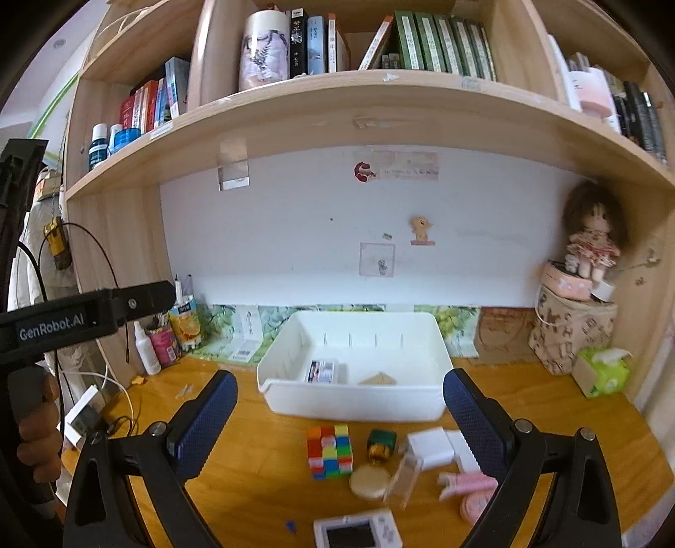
The spot at x=156, y=196 has a depth from the camera of 21 inches.
Compared with the spot at x=462, y=399, the spot at x=289, y=511 is farther from the lens by 6 inches.
Comparing how far the spot at x=274, y=286 and the spot at x=301, y=413 are from the camera, the nearer is the spot at x=301, y=413.
Looking at the spot at x=302, y=201 and the spot at x=309, y=316, the camera sits closer to the spot at x=302, y=201.
The Euclidean distance from the spot at x=309, y=316 to the spot at x=156, y=196 measures 21 inches.
